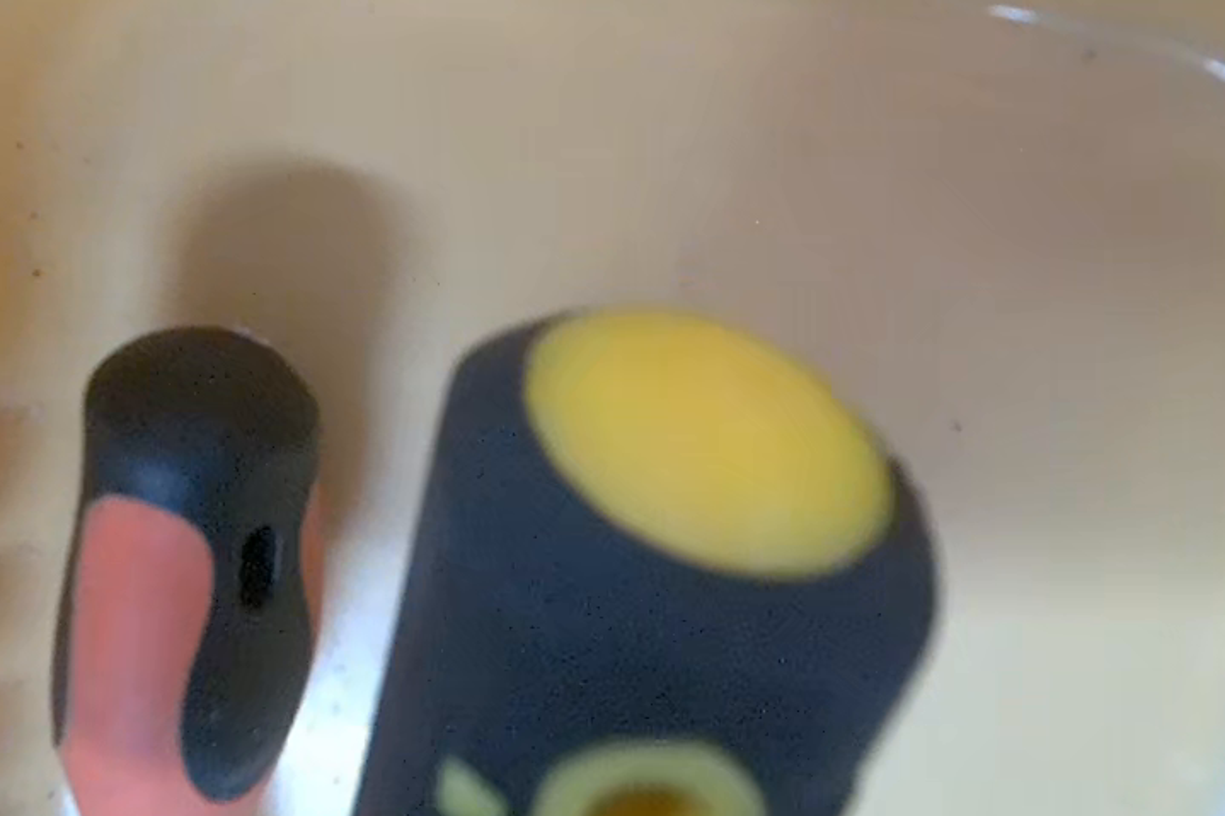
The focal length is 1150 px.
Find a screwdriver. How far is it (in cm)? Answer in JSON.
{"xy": [181, 653], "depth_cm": 10.3}
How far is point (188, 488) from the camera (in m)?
0.099
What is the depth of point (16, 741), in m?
0.130
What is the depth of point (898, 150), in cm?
11.1
